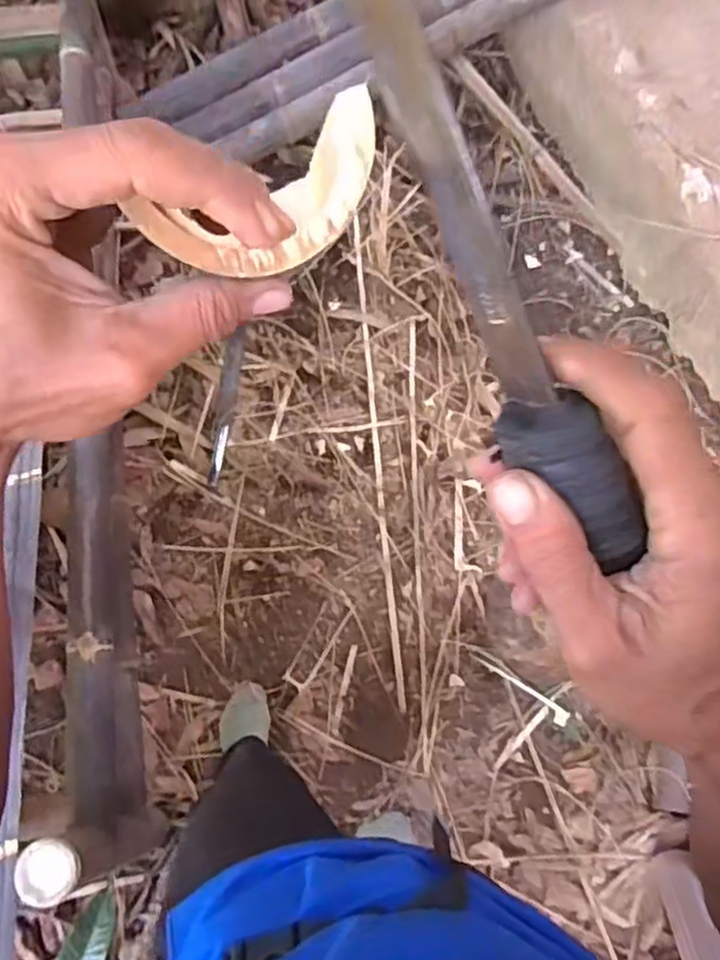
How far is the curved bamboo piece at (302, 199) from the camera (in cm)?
24.1
